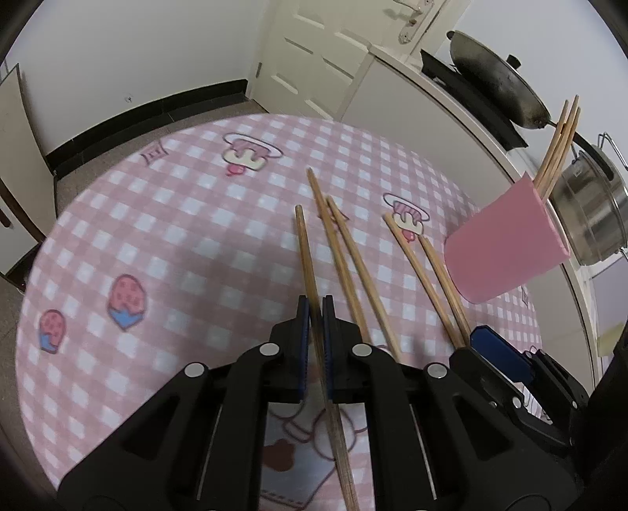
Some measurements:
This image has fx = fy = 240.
### depth from camera for the pink cup at (506, 251)
Measure in inches.
5.7

### does the surface at (177, 197) sit closer to the lens than the surface at (302, 90) does
yes

### Which is farther away in this picture, the surface at (230, 86) or the surface at (253, 291)?
surface at (230, 86)

### Depth reading at the pink checked tablecloth at (156, 219)? Measure in inches.
5.1

### How far apart are the pink cup at (506, 251) and the pink checked tablecloth at (156, 219) in real space, point to point? Measure in inches.
9.9

### camera distance: the surface at (280, 90) less than the surface at (371, 109)?
no

